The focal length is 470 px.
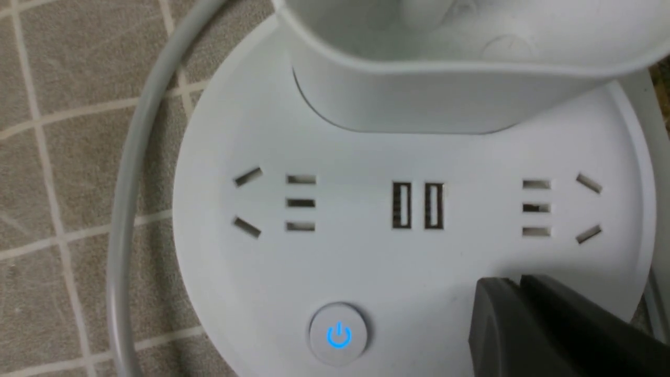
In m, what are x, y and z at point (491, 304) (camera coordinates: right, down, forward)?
(0.034, 0.024, 0.104)

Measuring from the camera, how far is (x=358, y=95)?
8.9cm

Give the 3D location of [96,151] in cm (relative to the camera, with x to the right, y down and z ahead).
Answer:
(-7.7, -1.4, 15.3)

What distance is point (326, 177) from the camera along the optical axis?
0.413 feet

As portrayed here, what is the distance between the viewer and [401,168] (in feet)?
0.415

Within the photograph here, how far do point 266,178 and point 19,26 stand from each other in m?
0.103

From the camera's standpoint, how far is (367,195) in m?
0.126

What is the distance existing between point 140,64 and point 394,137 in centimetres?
8.8

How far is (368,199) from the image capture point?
12.6cm

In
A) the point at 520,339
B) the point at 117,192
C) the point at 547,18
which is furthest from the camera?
the point at 117,192

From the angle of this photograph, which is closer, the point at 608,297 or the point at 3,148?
the point at 608,297

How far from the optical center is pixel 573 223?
12.8cm

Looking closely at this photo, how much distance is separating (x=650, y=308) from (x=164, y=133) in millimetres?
165

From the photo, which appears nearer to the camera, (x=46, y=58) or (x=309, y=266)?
(x=309, y=266)

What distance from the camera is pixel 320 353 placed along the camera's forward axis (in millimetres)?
123

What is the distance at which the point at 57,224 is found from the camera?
0.152 m

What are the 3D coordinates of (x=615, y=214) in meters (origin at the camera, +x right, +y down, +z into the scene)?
(0.075, 0.006, 0.128)

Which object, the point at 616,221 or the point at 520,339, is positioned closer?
the point at 520,339

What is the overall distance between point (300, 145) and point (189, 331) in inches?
2.89

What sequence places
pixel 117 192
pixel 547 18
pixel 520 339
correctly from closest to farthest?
pixel 520 339
pixel 547 18
pixel 117 192

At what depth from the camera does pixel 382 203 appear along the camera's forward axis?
0.126m

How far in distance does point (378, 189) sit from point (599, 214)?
0.060m
